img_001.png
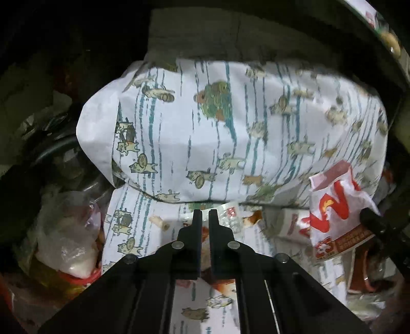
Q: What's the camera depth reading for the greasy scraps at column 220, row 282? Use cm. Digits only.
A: 21.4
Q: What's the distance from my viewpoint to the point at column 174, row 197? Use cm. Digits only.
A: 30.1
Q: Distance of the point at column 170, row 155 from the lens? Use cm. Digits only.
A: 24.7
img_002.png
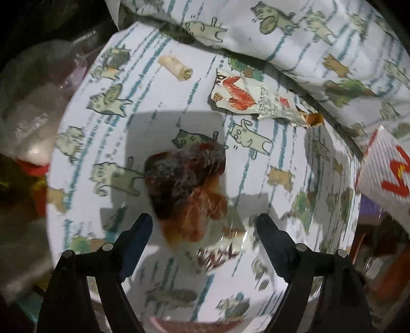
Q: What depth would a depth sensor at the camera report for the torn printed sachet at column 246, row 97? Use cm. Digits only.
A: 15.5
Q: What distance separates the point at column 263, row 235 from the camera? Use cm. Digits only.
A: 9.6
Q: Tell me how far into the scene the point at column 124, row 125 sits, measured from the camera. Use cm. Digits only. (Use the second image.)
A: 13.0
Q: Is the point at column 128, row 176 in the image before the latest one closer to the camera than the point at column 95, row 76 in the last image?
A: No.
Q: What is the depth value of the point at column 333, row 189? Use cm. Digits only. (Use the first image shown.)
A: 13.8
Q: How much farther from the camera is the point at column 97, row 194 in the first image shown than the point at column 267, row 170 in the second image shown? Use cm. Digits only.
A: 21.7
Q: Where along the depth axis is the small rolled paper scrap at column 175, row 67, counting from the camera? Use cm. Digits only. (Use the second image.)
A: 14.7
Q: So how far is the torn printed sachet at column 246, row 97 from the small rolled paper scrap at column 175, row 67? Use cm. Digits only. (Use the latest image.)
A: 8.7
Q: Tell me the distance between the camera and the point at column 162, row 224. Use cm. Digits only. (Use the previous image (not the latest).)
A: 29.7
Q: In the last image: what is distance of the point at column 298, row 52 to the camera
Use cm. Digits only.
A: 11.9
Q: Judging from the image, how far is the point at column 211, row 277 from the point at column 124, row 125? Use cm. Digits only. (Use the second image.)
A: 17.4
